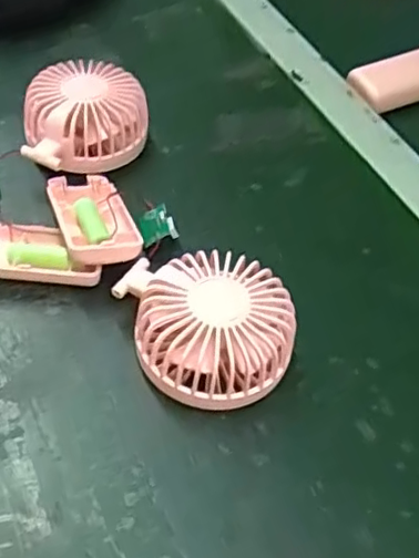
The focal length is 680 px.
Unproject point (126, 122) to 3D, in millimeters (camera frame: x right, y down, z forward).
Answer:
(-59, -111, 479)

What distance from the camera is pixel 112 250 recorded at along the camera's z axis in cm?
40.0

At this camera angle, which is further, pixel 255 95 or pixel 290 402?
pixel 255 95

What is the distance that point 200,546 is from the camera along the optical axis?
328mm

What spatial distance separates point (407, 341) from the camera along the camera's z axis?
1.406 feet

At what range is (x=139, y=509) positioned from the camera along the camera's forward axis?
1.104ft

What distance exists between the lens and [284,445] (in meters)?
0.37

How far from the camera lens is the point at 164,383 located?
36.8cm

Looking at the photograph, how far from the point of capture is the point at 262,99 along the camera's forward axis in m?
0.56

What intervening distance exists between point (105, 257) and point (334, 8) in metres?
0.49

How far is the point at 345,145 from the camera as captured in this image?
0.53 meters

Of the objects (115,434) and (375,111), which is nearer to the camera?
(115,434)

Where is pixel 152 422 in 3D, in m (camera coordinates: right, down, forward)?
(-0.031, 0.079, 0.369)

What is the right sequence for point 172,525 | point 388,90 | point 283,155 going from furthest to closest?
point 388,90, point 283,155, point 172,525

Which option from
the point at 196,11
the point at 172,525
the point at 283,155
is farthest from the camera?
the point at 196,11

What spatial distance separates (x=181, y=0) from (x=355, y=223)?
1.046 feet

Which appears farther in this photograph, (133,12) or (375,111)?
(133,12)

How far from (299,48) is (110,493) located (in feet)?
1.43

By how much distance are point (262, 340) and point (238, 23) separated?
14.98 inches

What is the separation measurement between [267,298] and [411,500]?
0.423 ft

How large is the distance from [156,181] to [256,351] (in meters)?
0.18

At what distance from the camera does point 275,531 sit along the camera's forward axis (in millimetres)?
340

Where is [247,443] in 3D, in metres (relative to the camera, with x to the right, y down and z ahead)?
(0.020, 0.089, 0.366)
